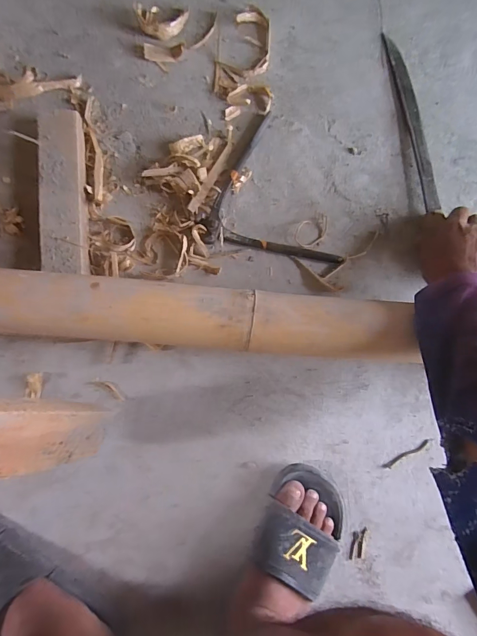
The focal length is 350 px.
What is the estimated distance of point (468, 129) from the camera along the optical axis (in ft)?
1.770

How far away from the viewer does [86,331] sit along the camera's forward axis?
1.366 feet

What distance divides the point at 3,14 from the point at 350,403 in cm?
77.6

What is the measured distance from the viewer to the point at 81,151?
0.520 m

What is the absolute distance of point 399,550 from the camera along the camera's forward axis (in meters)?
0.495

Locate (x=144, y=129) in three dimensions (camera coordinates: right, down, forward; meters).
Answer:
(-0.142, -0.286, 0.536)

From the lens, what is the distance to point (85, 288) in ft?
1.359

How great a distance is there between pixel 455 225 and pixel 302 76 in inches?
12.78

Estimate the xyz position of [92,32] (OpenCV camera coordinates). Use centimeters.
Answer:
(-22.2, -43.4, 53.9)

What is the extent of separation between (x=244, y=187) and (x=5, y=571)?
0.605 metres

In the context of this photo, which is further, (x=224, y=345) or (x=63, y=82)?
(x=63, y=82)

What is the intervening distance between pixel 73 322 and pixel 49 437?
0.129 metres

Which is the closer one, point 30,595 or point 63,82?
point 30,595

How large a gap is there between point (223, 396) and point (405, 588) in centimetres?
36.9

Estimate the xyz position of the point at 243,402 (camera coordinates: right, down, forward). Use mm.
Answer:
(7, 122, 513)

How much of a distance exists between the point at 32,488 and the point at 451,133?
0.809 meters

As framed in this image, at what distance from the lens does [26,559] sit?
0.467 metres

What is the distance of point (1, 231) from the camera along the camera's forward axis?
51.9 centimetres

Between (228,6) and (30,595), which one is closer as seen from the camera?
(30,595)

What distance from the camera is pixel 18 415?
29.1cm

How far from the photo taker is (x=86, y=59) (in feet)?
1.765
